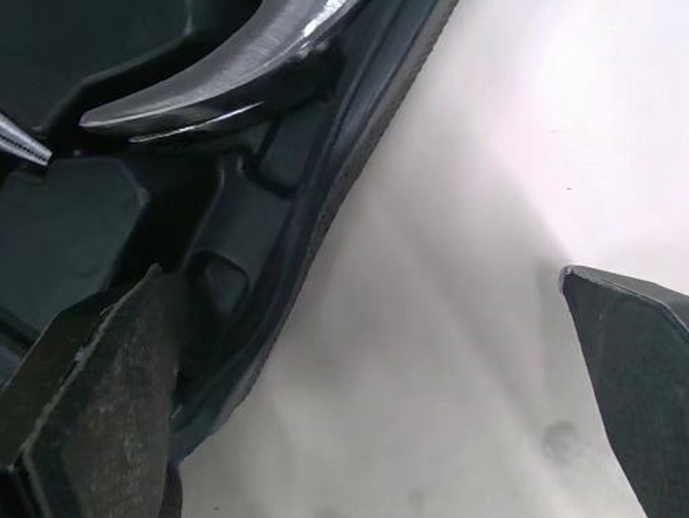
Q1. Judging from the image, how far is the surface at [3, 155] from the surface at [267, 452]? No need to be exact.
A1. 8 cm.

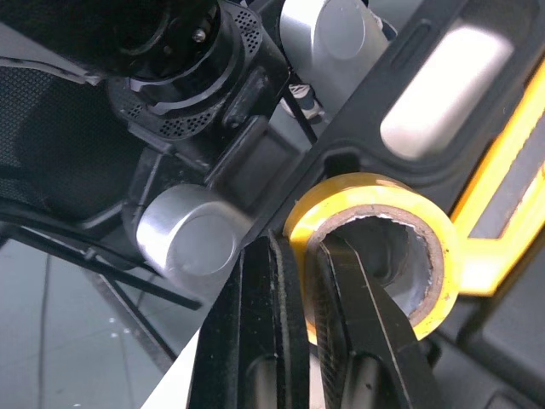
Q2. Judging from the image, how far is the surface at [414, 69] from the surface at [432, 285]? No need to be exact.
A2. 8 cm.

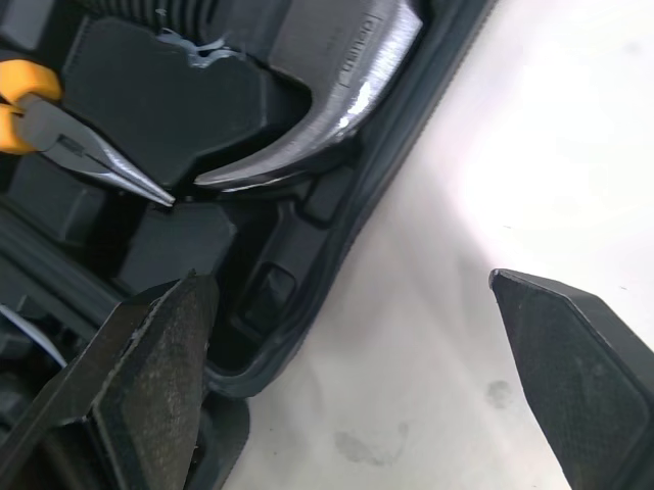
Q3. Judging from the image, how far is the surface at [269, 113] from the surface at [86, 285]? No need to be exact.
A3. 8 cm.

